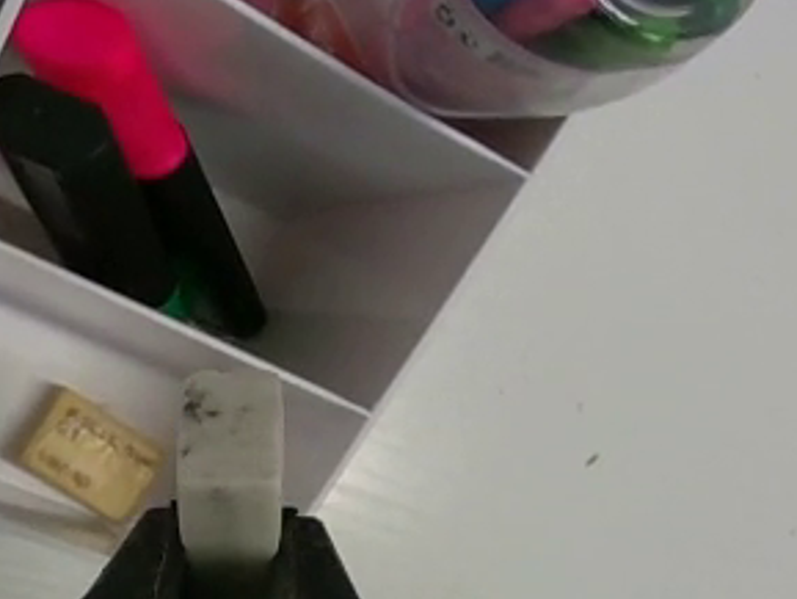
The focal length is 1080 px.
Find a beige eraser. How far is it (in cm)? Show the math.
Location: (86, 454)
Opposite edges: (39, 424), (148, 490)
Size in the image = sqrt((148 - 39)^2 + (490 - 424)^2) = 127 px
Actual size ≈ 3.2 cm
Depth = focal length * actual size / size in the image = 1080 * 3.2 / 127 = 27.2 cm
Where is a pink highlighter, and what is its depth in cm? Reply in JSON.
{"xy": [78, 45], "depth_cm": 19.0}
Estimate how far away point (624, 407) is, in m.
0.36
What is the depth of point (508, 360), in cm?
33.8
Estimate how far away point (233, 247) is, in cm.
24.4
